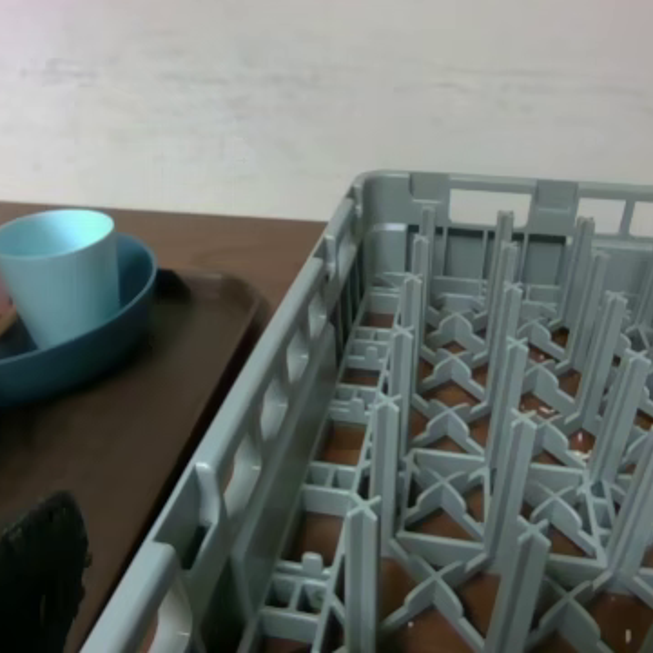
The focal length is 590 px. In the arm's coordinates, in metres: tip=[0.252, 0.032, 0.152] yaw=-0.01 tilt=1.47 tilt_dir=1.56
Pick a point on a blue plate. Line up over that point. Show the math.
Blue plate: at (20, 374)
Where the gripper would land: below the picture
Error right in the picture ≈ -0.199 m
Error up in the picture ≈ 0.211 m
Picture right, in the arm's axes = (cos(yaw), sin(yaw)) = (cos(-0.01), sin(-0.01)) = (1.000, -0.010)
Picture up, in the arm's axes = (-sin(yaw), cos(yaw)) = (0.010, 1.000)
Move = error right × picture right + error up × picture up = -0.199 × (1.000, -0.010) + 0.211 × (0.010, 1.000) = (-0.197, 0.213) m
Target = tip + move = (0.252, 0.032) + (-0.197, 0.213) = (0.055, 0.245) m
Length of the move = √((-0.197)² + 0.213²) = 0.290 m
Lined up before the move (within 0.02 m)? 0.290 ≥ 0.02, so no
